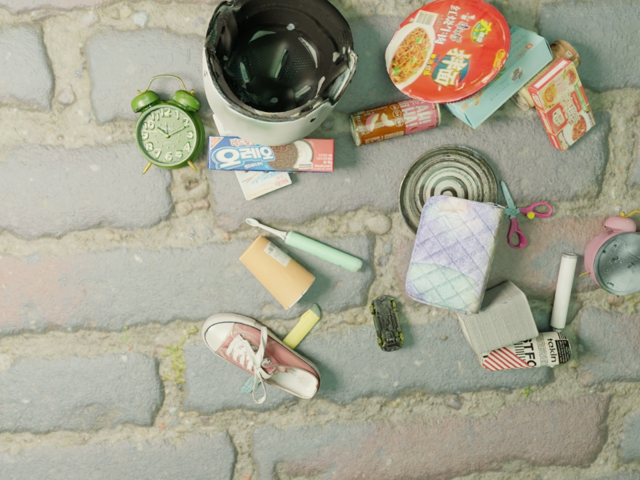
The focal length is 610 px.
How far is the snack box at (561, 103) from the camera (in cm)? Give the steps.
Edge pixels: (549, 66), (578, 139)
Real size ≈ 13.2 cm
Size in pixels = √((578 − 549)² + (139 − 66)²) = 79 px
Distance = focal length × real size ÷ size in pixels = 610 × 13.2 ÷ 79 = 101.9 cm
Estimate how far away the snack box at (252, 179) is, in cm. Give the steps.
Edge pixels: (215, 114), (250, 200)
Real size ≈ 15.9 cm
Size in pixels = √((250 − 215)² + (200 − 114)²) = 93 px
Distance = focal length × real size ÷ size in pixels = 610 × 15.9 ÷ 93 = 104.3 cm
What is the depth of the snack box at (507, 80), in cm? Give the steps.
Edge pixels: (538, 34), (463, 122)
Real size ≈ 19.1 cm
Size in pixels = √((538 − 463)² + (122 − 34)²) = 116 px
Distance = focal length × real size ÷ size in pixels = 610 × 19.1 ÷ 116 = 100.4 cm
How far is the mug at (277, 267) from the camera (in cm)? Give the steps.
Edge pixels: (251, 244), (303, 295)
Real size ≈ 12.9 cm
Size in pixels = √((303 − 251)² + (295 − 244)²) = 73 px
Distance = focal length × real size ÷ size in pixels = 610 × 12.9 ÷ 73 = 107.8 cm
